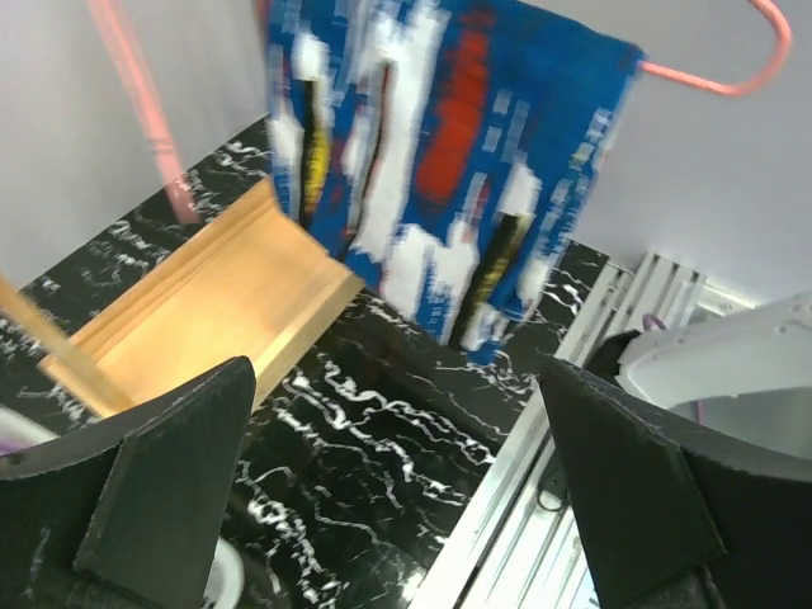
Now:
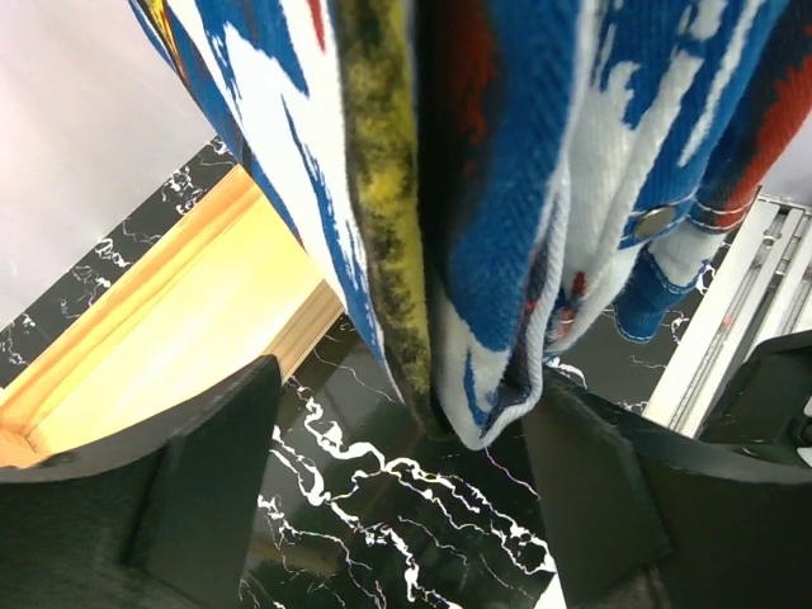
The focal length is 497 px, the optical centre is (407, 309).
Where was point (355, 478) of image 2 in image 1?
[366, 412]
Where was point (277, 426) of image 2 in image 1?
[305, 378]
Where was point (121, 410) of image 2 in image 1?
[169, 361]
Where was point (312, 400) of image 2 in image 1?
[331, 362]
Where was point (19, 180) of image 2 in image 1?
[69, 165]
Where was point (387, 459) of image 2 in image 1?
[388, 401]
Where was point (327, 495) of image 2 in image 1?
[348, 422]
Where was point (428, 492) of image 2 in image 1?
[415, 421]
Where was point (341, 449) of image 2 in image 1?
[355, 394]
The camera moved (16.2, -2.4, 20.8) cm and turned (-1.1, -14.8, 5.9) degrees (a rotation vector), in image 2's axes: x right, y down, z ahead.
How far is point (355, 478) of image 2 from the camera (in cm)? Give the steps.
In image 1: (366, 412)
Lens distortion: small
Without the rotation = (366, 412) rotated by (1.1, 14.8, -5.9) degrees = (506, 401)
Parallax in x = 506 − 355 = 151 px
Pixels from centre = 506 − 407 = 99 px
Depth = (focal length × move right − pixels from centre × move ahead) / parallax = (497 × 16.2 − 99 × 20.8) / 151 = (8051.4 − 2059.2) / 151 = 5992.2 / 151 = 39.7 cm
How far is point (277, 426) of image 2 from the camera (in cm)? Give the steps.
In image 1: (305, 378)
Lens distortion: small
Without the rotation = (305, 378) rotated by (1.1, 14.8, -5.9) degrees = (442, 371)
Parallax in x = 442 − 277 = 165 px
Pixels from centre = 442 − 407 = 35 px
Depth = (focal length × move right − pixels from centre × move ahead) / parallax = (497 × 16.2 − 35 × 20.8) / 165 = (8051.4 − 728) / 165 = 7323.4 / 165 = 44.4 cm
